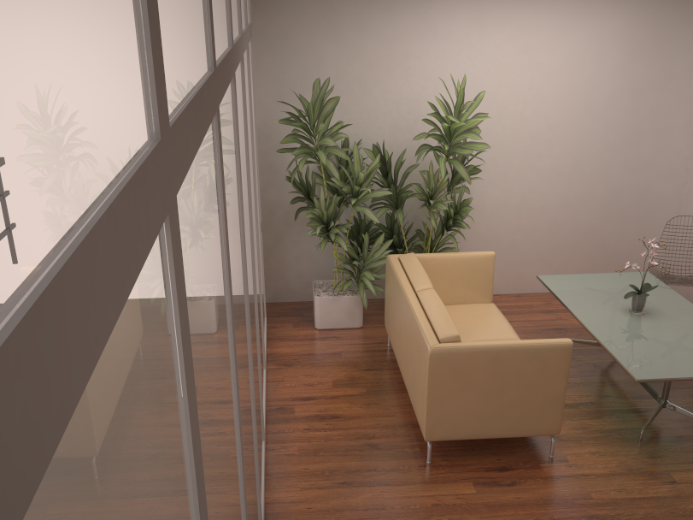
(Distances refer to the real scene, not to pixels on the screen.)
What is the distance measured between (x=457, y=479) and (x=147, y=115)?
3926 mm

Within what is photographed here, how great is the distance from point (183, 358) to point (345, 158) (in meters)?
5.04

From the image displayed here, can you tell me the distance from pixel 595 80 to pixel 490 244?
5.44ft

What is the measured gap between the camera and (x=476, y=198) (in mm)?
7098

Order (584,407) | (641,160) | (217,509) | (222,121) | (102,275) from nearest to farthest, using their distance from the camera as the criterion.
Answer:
(102,275), (217,509), (222,121), (584,407), (641,160)

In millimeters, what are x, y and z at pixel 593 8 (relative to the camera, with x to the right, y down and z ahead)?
(2062, -2084, 6678)

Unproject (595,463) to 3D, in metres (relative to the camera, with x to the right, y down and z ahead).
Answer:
(1.55, 1.26, 4.64)

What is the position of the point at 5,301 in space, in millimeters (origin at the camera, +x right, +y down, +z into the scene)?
(-195, 23, 426)

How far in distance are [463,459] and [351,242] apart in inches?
102

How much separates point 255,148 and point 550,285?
2531mm

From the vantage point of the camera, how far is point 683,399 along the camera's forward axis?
17.8 feet

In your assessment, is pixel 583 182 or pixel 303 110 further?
pixel 583 182

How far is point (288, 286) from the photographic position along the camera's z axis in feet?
23.6

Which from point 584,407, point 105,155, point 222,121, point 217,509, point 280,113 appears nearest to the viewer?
point 105,155

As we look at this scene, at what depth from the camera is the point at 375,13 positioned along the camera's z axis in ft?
21.4

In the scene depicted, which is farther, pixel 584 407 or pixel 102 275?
pixel 584 407

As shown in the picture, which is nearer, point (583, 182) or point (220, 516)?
point (220, 516)

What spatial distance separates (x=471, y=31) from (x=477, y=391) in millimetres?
3453

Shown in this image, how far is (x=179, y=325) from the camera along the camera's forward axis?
109cm

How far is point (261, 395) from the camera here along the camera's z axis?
14.9ft

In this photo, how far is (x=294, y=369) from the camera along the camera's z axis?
5877 millimetres

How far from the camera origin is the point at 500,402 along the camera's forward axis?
14.8ft

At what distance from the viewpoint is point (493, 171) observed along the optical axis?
7.03 m
